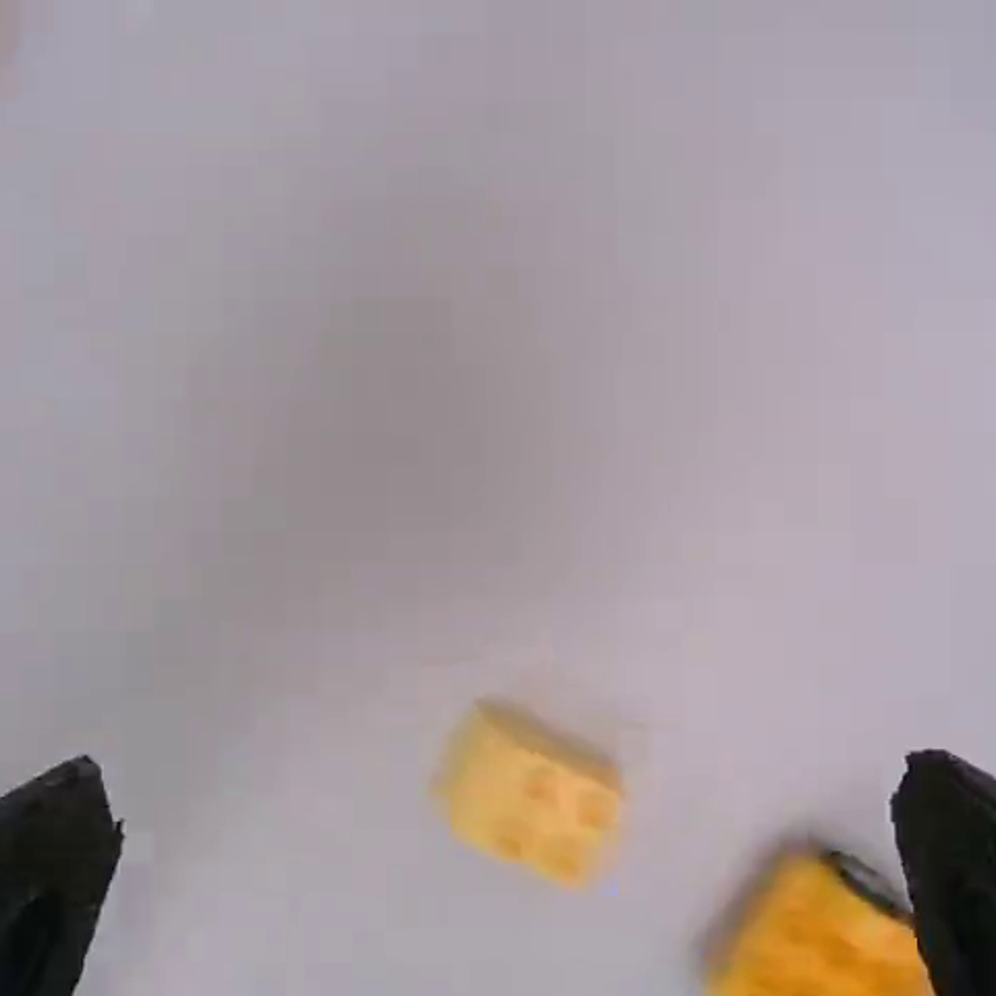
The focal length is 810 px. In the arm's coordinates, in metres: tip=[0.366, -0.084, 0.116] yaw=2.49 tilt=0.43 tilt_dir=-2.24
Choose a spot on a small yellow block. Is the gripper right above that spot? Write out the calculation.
Small yellow block: at (530, 797)
Spot straight below the gripper: (502, 610)
Gap right in the image ~ 0.007 m
Gap up in the image ~ -0.050 m
Image right, in the arm's axes = (cos(yaw), sin(yaw)) = (cos(2.49), sin(2.49)) = (-0.795, 0.606)
Image up, in the arm's axes = (-sin(yaw), cos(yaw)) = (-0.606, -0.795)
Move = gap right * image right + gap up * image up = 0.007 * (-0.795, 0.606) + (-0.050) * (-0.606, -0.795) = (0.025, 0.044) m
Goal = tip + move = (0.366, -0.084) + (0.025, 0.044) = (0.391, -0.040) m
Distance to move = sqrt(0.025**2 + 0.044**2) = 0.051 m
Lined up (within 0.02 m)? 0.051 >= 0.02, so no
